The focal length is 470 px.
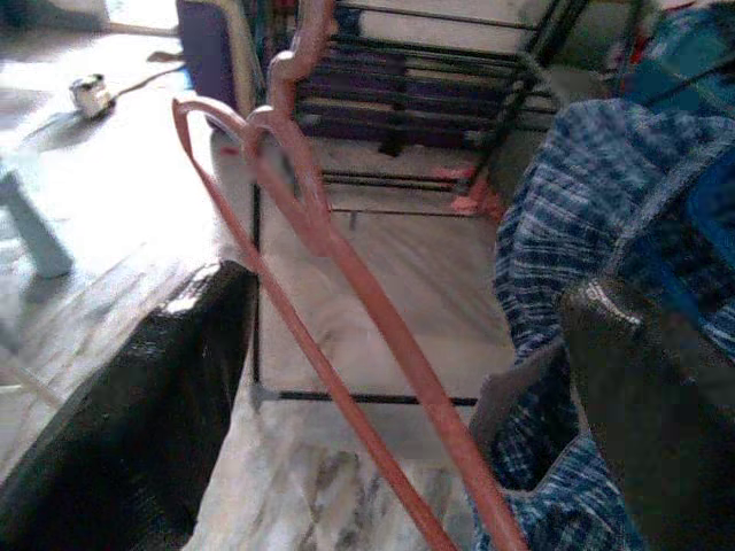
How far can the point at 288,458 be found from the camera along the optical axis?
0.85 metres

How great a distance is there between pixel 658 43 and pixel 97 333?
122.5cm

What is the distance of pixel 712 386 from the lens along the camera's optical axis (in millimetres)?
62

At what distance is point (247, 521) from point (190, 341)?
0.83m

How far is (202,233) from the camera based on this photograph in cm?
125.7

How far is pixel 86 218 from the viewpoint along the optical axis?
4.093 ft

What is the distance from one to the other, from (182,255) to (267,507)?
2.198 ft

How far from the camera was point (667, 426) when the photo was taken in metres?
0.07

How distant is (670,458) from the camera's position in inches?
2.73

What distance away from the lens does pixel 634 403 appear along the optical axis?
77 millimetres

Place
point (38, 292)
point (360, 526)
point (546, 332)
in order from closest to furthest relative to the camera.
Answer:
point (546, 332) < point (360, 526) < point (38, 292)

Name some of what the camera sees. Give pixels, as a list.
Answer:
- pink hanger (385,313)

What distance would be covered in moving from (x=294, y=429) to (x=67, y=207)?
0.91 metres

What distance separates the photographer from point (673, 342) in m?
0.07

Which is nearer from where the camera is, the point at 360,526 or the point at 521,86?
the point at 360,526

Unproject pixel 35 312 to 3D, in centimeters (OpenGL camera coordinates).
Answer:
(-72.4, -8.6, -101.1)

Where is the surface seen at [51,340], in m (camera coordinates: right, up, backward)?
(-0.659, -0.140, -0.967)

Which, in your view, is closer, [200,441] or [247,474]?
[200,441]
